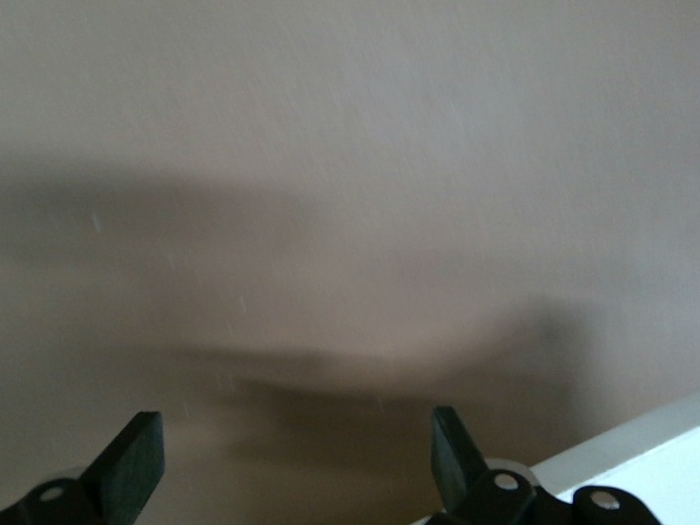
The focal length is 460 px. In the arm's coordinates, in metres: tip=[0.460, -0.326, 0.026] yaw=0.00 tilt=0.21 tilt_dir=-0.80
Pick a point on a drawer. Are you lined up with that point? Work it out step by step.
Drawer: pixel (641, 460)
Going straight down, the gripper lands at: (292, 375)
Offset right in the picture ≈ 0.121 m
Offset up in the picture ≈ -0.016 m
Picture right, in the arm's axes = (cos(yaw), sin(yaw)) = (cos(0.00), sin(0.00)) = (1.000, 0.000)
Picture up, in the arm's axes = (-sin(yaw), cos(yaw)) = (0.000, 1.000)
Move = offset right × picture right + offset up × picture up = 0.121 × (1.000, 0.000) + (-0.016) × (0.000, 1.000) = (0.121, -0.016) m
New position = tip + move = (0.460, -0.326) + (0.121, -0.016) = (0.581, -0.342) m
Length of the move = √(0.121² + (-0.016)²) = 0.122 m
Lined up (within 0.02 m)? 0.122 ≥ 0.02, so no
